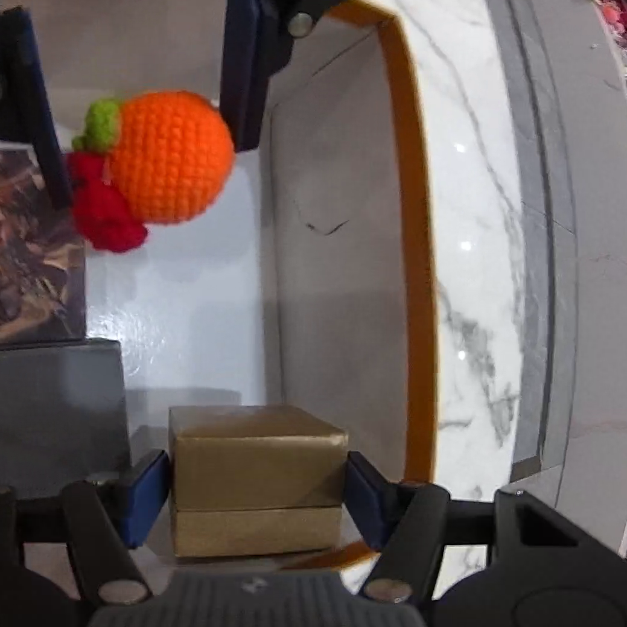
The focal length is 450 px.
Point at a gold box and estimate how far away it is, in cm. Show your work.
Location: (258, 461)
Opposite edges: (171, 483), (342, 480)
Size in the image = sqrt((342 - 171)^2 + (483 - 480)^2) = 171 px
Actual size ≈ 5.0 cm
Depth = focal length * actual size / size in the image = 450 * 5.0 / 171 = 13.2 cm
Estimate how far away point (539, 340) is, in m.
1.138
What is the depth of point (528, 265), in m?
1.092
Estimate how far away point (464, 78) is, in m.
0.331
